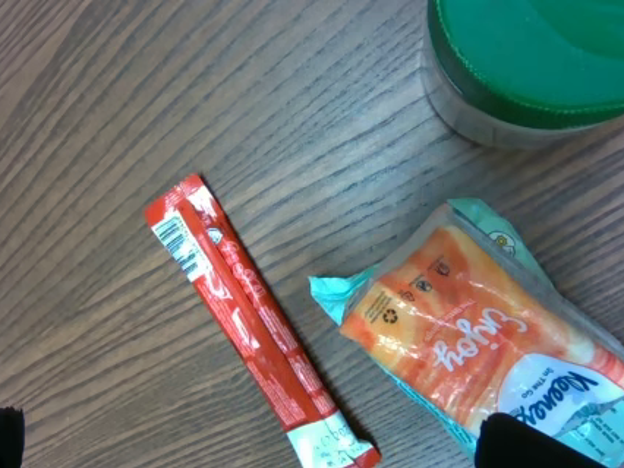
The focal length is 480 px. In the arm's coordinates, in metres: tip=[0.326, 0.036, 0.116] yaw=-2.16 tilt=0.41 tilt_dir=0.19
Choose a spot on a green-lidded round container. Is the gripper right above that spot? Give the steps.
Green-lidded round container: pixel (544, 66)
Spot straight below the gripper: (327, 311)
Offset right in the image ≈ 0.056 m
Offset up in the image ≈ 0.077 m
Image right, in the arm's axes = (cos(yaw), sin(yaw)) = (cos(-2.16), sin(-2.16)) = (-0.556, -0.831)
Image up, in the arm's axes = (-sin(yaw), cos(yaw)) = (0.831, -0.556)
Move = offset right × image right + offset up × image up = 0.056 × (-0.556, -0.831) + 0.077 × (0.831, -0.556) = (0.033, -0.089) m
Goal = tip + move = (0.326, 0.036) + (0.033, -0.089) = (0.359, -0.053) m
Length of the move = √(0.033² + (-0.089)²) = 0.095 m
Lined up (within 0.02 m)? 0.095 ≥ 0.02, so no
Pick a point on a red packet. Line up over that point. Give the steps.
Red packet: pixel (186, 218)
Spot straight below the gripper: (327, 311)
Offset right in the image ≈ -0.068 m
Offset up in the image ≈ 0.037 m
Image right, in the arm's axes = (cos(yaw), sin(yaw)) = (cos(-2.16), sin(-2.16)) = (-0.556, -0.831)
Image up, in the arm's axes = (-sin(yaw), cos(yaw)) = (0.831, -0.556)
Move = offset right × image right + offset up × image up = -0.068 × (-0.556, -0.831) + 0.037 × (0.831, -0.556) = (0.069, 0.036) m
Goal = tip + move = (0.326, 0.036) + (0.069, 0.036) = (0.395, 0.072) m
Length of the move = √(0.069² + 0.036²) = 0.078 m
Lined up already (within 0.02 m)? 0.078 ≥ 0.02, so no
